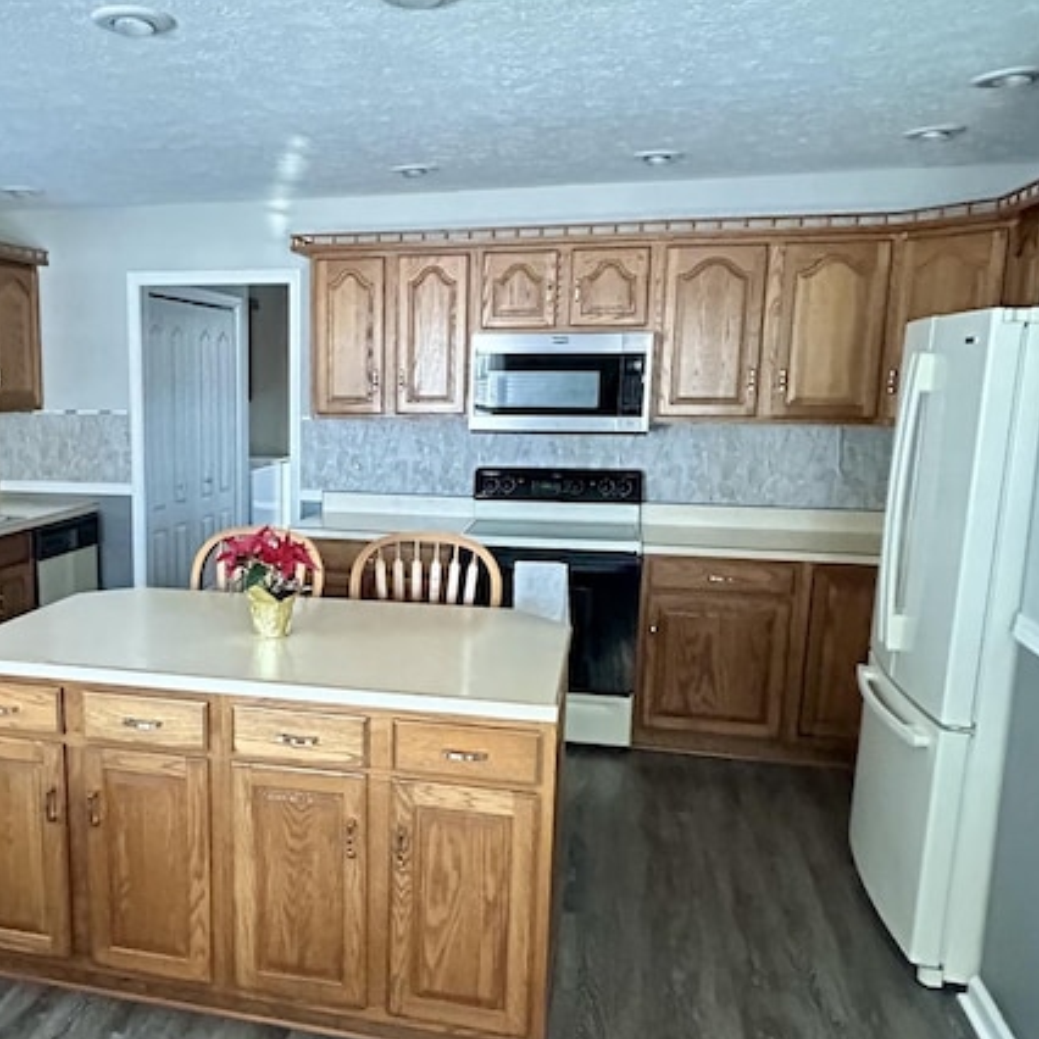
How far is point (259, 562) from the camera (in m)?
2.719
